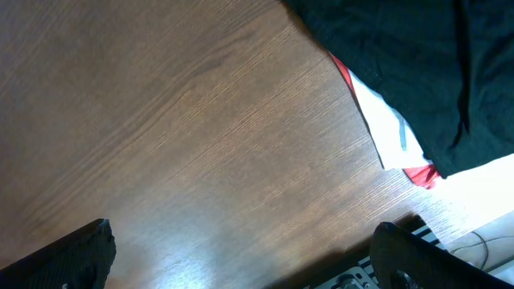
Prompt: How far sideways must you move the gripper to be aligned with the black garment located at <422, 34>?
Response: Approximately 18.6 cm to the right.

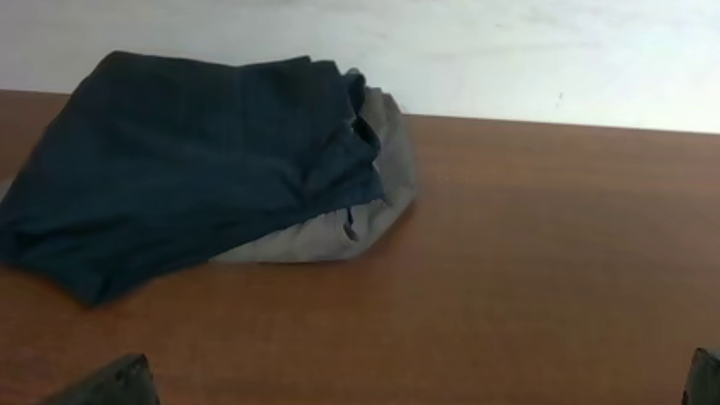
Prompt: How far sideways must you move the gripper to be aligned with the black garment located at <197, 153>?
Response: Approximately 16.5 cm to the left.

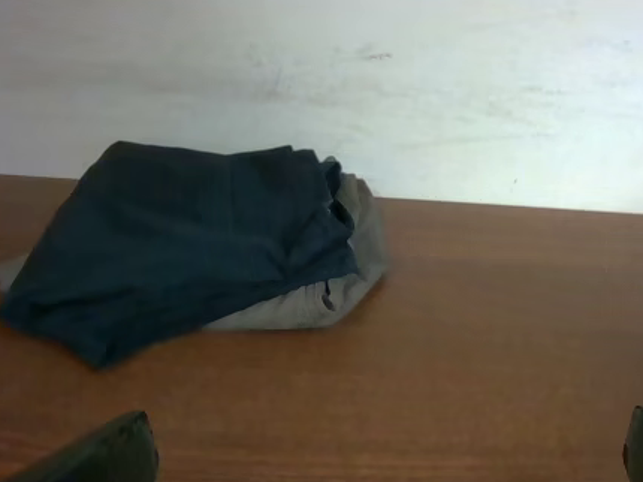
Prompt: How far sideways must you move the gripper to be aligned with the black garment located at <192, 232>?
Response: Approximately 16.5 cm to the left.

